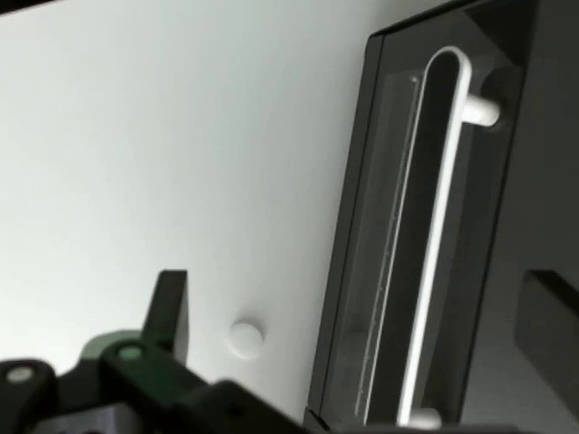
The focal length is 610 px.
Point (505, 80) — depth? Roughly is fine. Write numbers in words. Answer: three hundred ten millimetres
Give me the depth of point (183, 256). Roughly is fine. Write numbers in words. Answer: four hundred eighty-six millimetres
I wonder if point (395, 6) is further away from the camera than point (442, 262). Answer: yes
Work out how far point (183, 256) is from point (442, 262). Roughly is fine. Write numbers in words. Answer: two hundred thirty-two millimetres
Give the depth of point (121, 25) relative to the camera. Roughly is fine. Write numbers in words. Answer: four hundred fifty-eight millimetres
